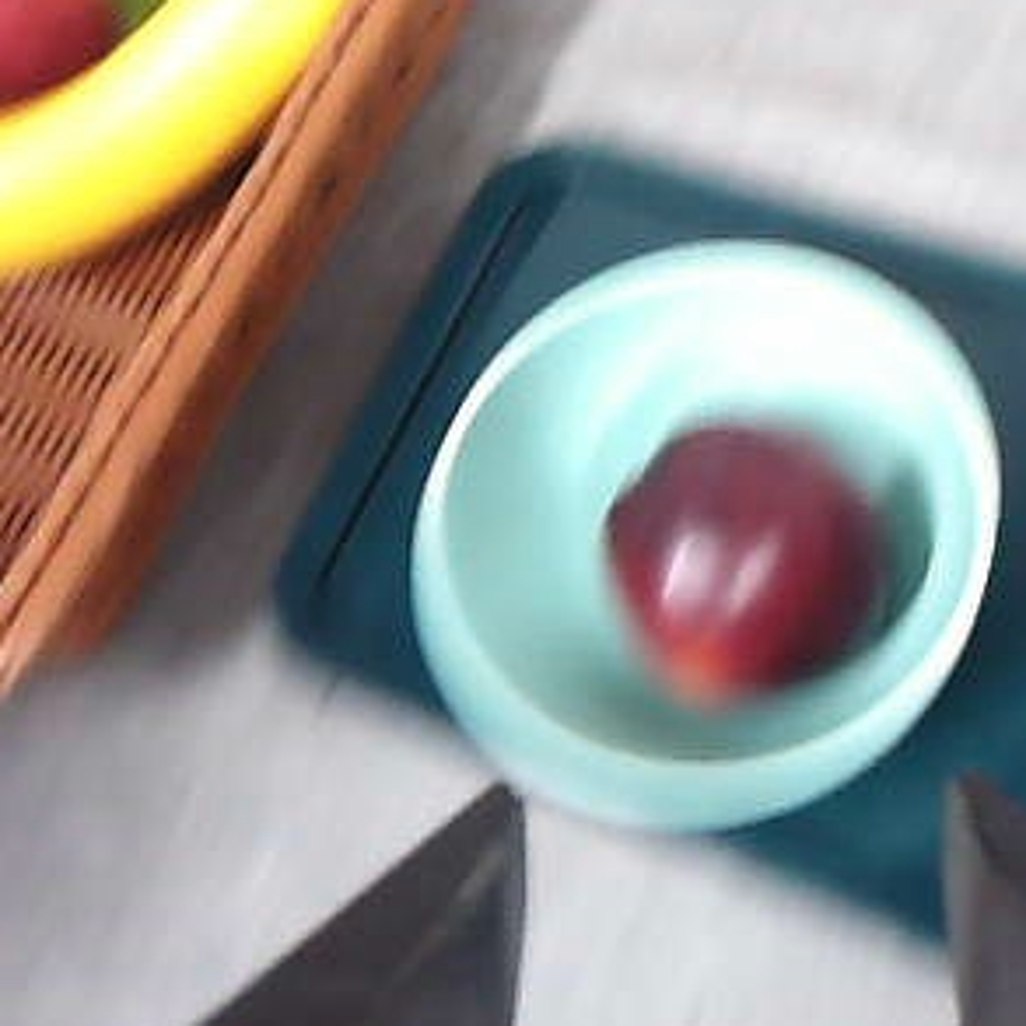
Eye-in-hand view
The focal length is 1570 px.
Operator: Which object is smaller, the plum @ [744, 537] or the teal bowl @ [775, 334], in terms of real physical size?
Robot: the plum
Operator: If the plum @ [744, 537] had to go to where the teal bowl @ [775, 334] is, what would the move be in the camera's left/right, up/down and forward/back directions?
Robot: 0.8cm right / 4.4cm up / 4.0cm forward
